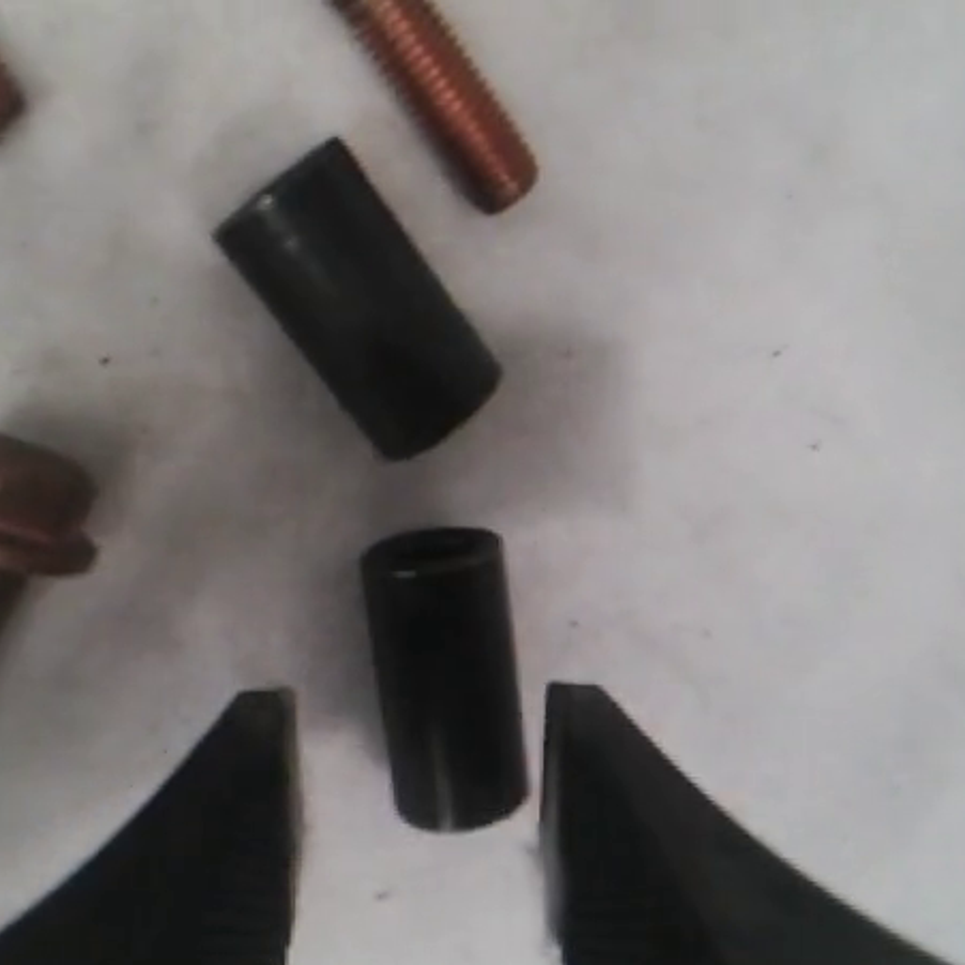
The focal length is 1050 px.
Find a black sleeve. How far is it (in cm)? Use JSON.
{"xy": [446, 681], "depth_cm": 12.6}
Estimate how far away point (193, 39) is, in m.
0.127
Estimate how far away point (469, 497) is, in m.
0.146
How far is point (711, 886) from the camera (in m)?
0.076
